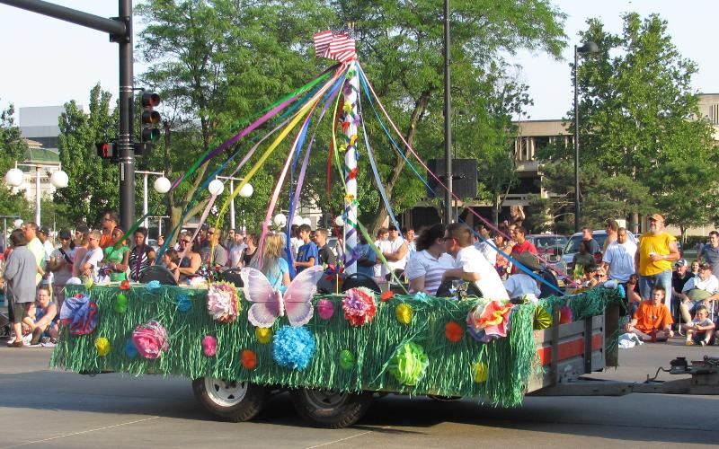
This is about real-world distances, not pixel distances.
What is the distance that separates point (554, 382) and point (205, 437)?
9.70 ft

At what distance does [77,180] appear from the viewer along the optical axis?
48.3 metres

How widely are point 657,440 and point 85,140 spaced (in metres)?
44.3

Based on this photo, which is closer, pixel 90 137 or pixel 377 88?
pixel 377 88

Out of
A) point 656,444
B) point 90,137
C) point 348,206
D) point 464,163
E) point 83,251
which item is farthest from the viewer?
point 90,137

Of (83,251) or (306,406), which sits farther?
(83,251)

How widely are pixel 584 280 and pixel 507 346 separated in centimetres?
859

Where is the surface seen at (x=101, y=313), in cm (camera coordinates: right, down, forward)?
(-243, 84, 899)

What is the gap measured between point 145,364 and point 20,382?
3.44m

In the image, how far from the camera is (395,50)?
2895cm

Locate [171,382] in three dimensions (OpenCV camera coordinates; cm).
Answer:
(-226, 190, 1148)

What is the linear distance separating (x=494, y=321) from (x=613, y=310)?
7.15 feet

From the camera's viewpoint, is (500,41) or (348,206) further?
(500,41)

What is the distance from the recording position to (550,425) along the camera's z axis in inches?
333

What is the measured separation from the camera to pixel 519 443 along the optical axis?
25.2 feet

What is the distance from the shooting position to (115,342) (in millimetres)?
8914

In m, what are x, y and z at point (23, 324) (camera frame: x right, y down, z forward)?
(-5.44, 1.63, 15.50)

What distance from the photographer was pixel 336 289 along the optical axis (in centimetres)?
918

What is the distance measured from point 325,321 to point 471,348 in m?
1.30

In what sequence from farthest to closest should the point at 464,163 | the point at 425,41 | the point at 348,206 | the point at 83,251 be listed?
the point at 425,41
the point at 464,163
the point at 83,251
the point at 348,206

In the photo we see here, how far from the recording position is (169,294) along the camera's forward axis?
867cm

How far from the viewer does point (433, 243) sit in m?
8.90

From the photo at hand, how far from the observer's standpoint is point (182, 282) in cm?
1352
